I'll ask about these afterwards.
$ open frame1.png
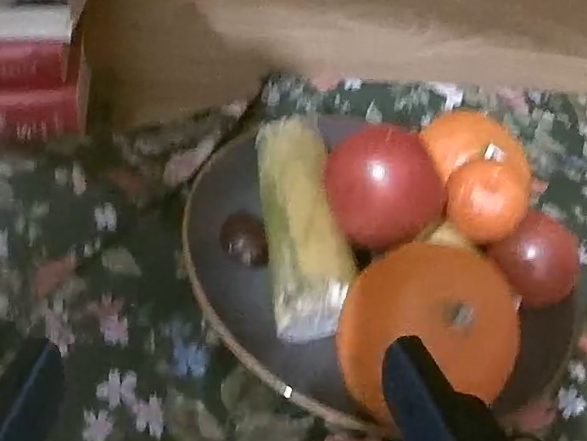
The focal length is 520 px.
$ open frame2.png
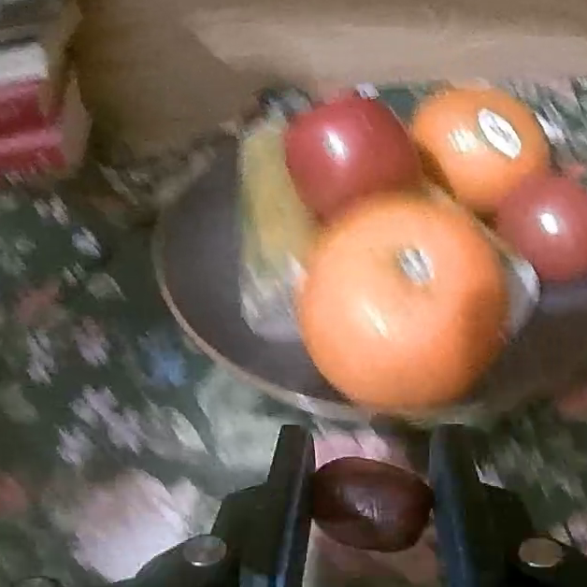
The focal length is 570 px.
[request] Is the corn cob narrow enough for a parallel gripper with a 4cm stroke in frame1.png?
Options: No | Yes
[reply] Yes
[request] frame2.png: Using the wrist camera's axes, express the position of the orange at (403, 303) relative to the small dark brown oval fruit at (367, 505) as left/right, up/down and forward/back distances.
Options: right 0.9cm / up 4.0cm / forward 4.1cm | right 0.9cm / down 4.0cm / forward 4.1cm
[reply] right 0.9cm / up 4.0cm / forward 4.1cm
